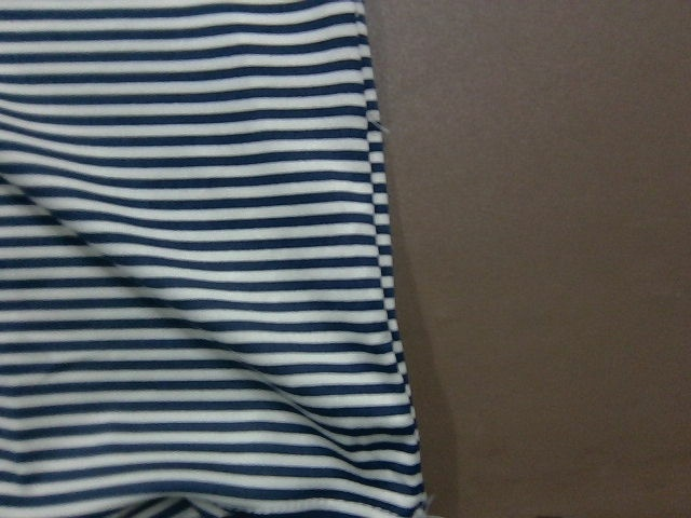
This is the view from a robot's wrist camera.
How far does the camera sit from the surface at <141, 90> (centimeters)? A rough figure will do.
About 15 cm.
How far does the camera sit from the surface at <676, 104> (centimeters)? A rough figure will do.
About 16 cm.
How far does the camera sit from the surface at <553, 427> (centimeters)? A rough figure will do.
About 16 cm.
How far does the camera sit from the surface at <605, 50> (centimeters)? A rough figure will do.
About 16 cm.
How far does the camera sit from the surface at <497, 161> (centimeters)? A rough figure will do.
About 15 cm.
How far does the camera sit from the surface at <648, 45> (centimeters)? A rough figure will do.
About 16 cm.
